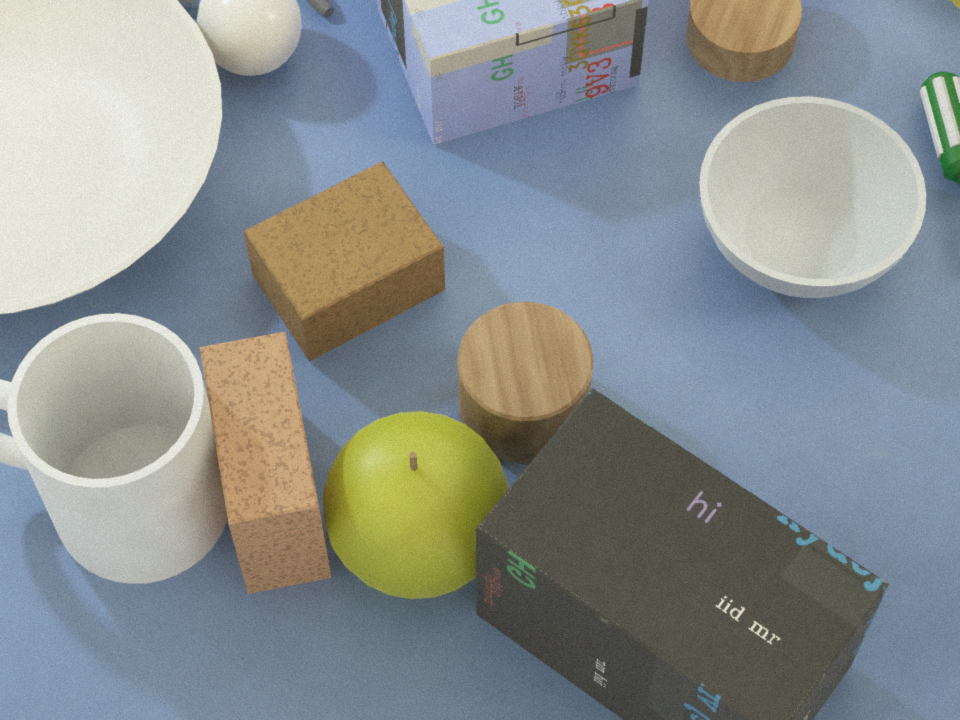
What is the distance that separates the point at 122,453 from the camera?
0.759 m

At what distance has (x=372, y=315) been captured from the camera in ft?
2.558

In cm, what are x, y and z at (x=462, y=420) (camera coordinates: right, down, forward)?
(-0.7, 2.3, 76.4)

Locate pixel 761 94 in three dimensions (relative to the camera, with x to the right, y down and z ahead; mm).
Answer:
(117, -110, 841)

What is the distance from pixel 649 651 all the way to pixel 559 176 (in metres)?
0.246

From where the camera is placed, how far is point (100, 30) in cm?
84.0

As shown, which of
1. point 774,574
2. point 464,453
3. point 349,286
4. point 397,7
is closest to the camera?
point 774,574

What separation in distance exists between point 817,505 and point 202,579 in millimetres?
229

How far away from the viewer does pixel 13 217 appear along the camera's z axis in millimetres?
809

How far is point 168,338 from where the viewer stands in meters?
0.691

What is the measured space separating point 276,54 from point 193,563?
0.709ft

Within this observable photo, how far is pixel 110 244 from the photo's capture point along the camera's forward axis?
79.5 cm

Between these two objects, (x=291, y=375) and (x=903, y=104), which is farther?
(x=903, y=104)

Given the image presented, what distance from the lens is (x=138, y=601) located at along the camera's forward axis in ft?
2.412

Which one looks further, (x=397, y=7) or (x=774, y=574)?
(x=397, y=7)

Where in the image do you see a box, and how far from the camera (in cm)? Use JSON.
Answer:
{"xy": [666, 580], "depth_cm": 65.4}

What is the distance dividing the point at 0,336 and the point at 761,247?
0.301 meters

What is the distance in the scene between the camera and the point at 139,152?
0.822 metres
